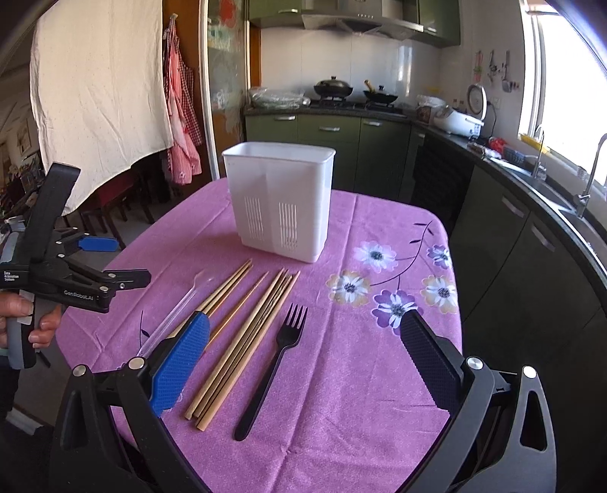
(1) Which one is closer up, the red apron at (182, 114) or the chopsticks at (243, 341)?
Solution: chopsticks
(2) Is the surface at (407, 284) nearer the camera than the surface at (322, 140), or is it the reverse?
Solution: surface at (407, 284)
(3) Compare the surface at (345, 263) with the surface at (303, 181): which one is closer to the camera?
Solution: surface at (303, 181)
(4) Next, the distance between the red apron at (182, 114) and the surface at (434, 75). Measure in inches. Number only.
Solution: 88.0
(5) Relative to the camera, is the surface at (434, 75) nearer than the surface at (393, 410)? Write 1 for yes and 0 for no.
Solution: 0
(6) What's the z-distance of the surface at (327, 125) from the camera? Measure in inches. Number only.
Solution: 61.2
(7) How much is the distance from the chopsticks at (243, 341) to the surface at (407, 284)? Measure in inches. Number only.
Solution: 9.3
